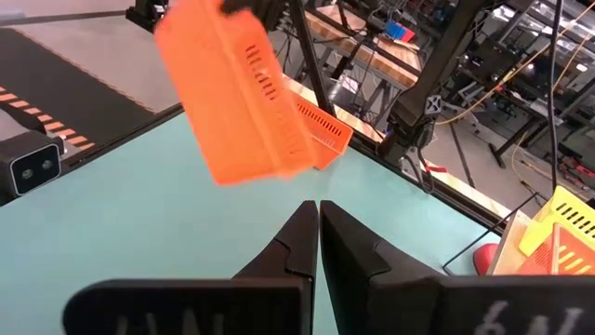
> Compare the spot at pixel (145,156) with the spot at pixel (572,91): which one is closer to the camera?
The spot at pixel (145,156).
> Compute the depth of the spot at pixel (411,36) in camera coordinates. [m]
~2.20 m.
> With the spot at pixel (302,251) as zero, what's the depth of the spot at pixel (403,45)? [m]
~1.94 m.
